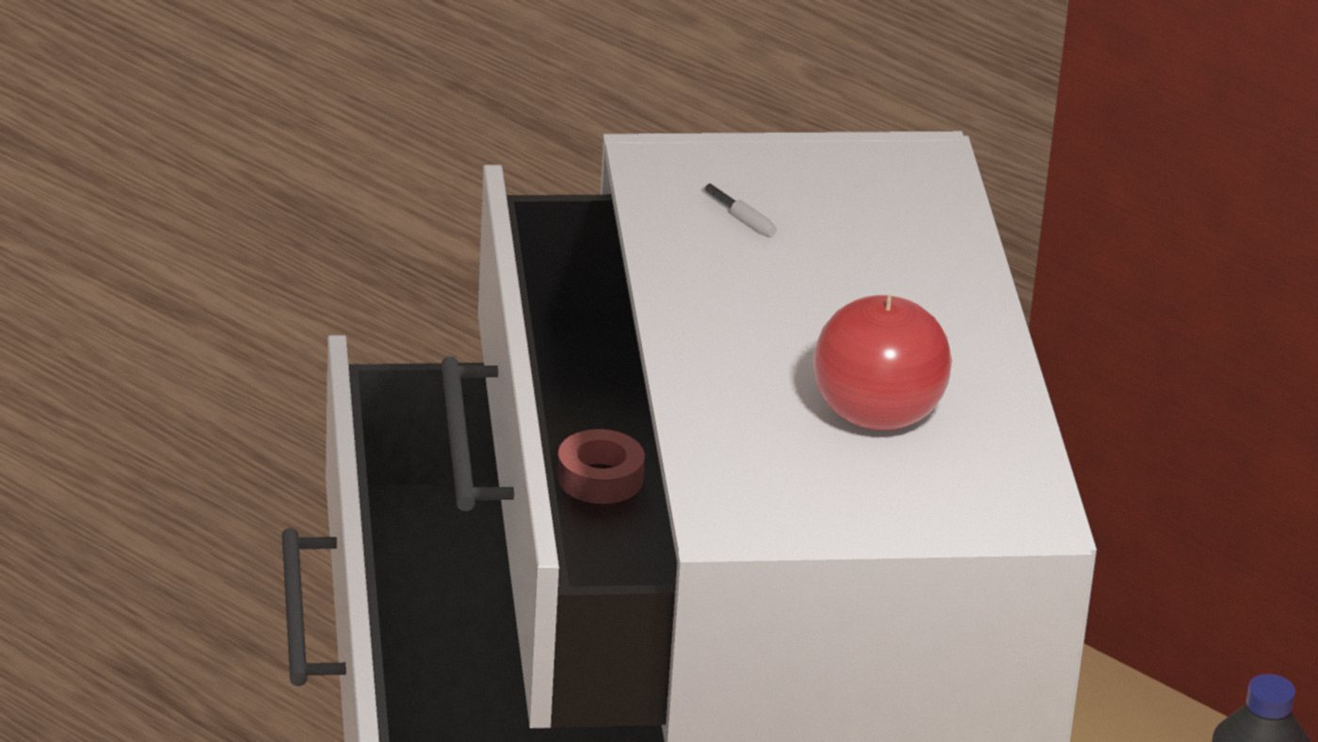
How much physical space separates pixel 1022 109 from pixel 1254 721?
8.060 feet

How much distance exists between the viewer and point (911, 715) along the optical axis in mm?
2611

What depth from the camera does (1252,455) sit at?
3.470m

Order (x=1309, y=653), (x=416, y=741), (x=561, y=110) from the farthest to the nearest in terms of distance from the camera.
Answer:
(x=561, y=110) > (x=1309, y=653) > (x=416, y=741)

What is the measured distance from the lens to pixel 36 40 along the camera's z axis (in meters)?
5.288

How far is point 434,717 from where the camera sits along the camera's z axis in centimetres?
282.0

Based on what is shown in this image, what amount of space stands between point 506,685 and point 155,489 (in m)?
1.752

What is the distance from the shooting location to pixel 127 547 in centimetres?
446.4

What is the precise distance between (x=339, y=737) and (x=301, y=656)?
1482mm

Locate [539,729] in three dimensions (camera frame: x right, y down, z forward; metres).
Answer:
(-0.076, 0.229, 2.816)

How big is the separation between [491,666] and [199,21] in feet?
8.518

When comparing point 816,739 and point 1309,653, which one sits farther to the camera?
point 1309,653

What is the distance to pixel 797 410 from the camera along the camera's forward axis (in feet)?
8.737

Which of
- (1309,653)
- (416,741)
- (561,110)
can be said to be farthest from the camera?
(561,110)

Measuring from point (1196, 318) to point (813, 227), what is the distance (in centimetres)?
69.4

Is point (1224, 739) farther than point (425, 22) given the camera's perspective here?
No

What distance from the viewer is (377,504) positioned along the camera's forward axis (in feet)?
9.867

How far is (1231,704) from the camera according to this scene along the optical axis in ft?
11.802

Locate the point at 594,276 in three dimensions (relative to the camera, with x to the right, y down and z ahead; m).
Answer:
(-0.043, -0.063, 2.947)

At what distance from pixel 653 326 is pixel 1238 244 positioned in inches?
31.53

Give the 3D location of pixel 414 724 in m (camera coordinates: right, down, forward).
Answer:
(-0.156, 0.226, 2.813)

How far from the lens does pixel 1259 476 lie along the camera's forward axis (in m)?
3.475

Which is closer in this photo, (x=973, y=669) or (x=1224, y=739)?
(x=973, y=669)
